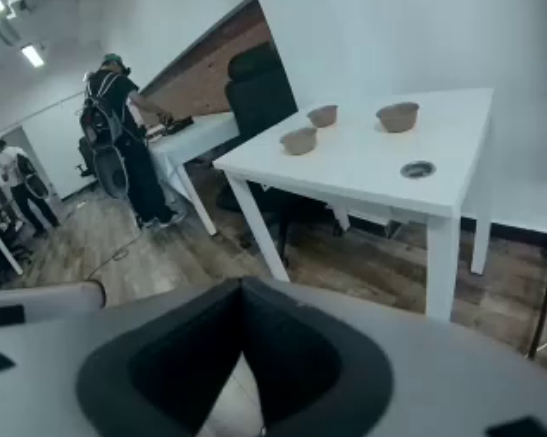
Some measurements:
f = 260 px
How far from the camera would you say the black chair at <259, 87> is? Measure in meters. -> ~1.427 m.
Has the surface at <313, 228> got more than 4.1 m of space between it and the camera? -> No.
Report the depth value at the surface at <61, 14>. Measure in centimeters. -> ~230.3 cm.
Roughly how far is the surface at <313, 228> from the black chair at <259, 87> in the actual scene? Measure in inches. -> ~37.3 in.
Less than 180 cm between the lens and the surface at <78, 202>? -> No.
